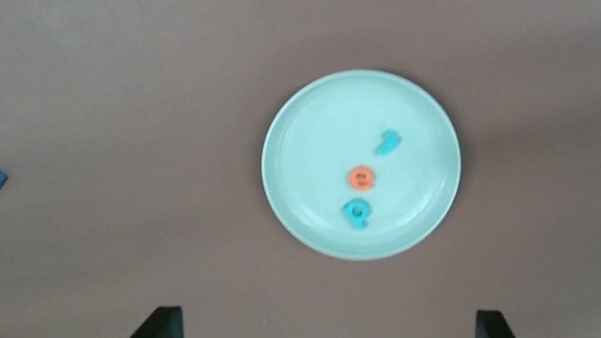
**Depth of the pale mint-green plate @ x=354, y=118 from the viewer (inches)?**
19.9 inches

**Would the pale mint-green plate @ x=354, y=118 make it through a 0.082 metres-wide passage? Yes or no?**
no

